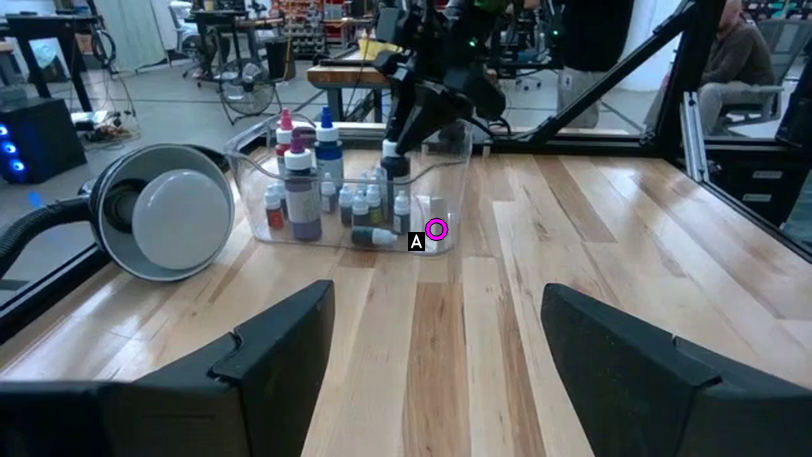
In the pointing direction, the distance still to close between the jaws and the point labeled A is 0.306 m.
